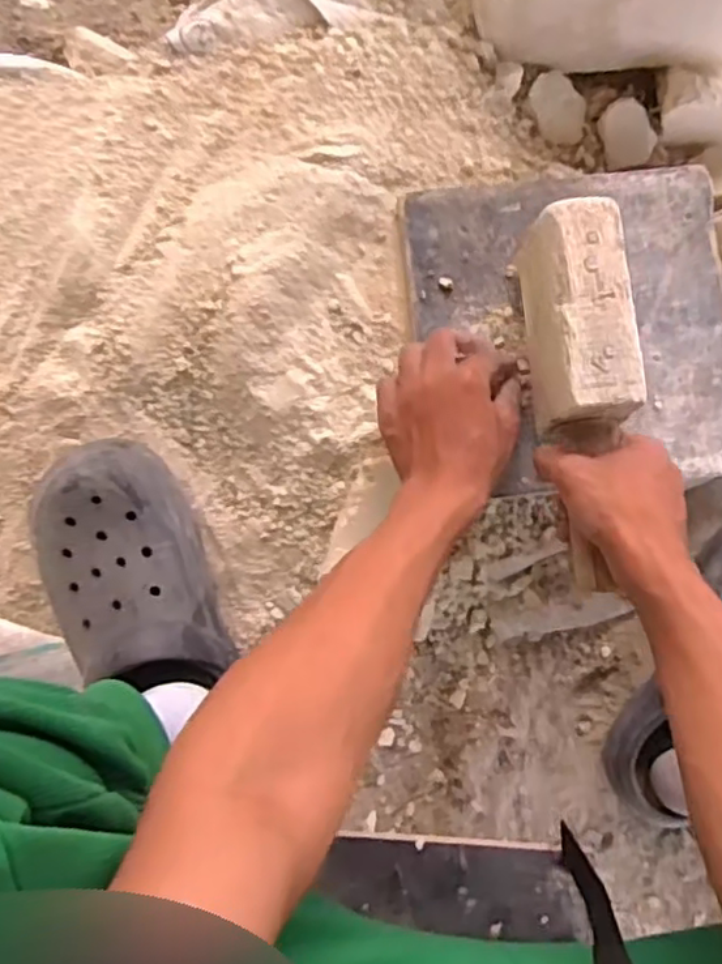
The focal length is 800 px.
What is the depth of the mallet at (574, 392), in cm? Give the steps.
Edges: (552, 203), (612, 590)
True span: about 26.3 cm
Span in pixels = sqrt((612 - 552)^2 + (590 - 203)^2) = 392 px
Depth = focal length * true span / span in pixels = 800 * 26.3 / 392 = 53.7 cm
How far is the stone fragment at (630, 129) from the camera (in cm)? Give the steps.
Edges: (617, 99), (636, 167)
True span: about 6.1 cm
Span in pixels = sqrt((636 - 617)^2 + (167 - 99)^2) = 71 px
Depth = focal length * true span / span in pixels = 800 * 6.1 / 71 = 68.7 cm
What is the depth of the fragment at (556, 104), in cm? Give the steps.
Edges: (556, 71), (557, 146)
True span: about 6.3 cm
Span in pixels = sqrt((557 - 556)^2 + (146 - 71)^2) = 75 px
Depth = focal length * true span / span in pixels = 800 * 6.3 / 75 = 67.2 cm
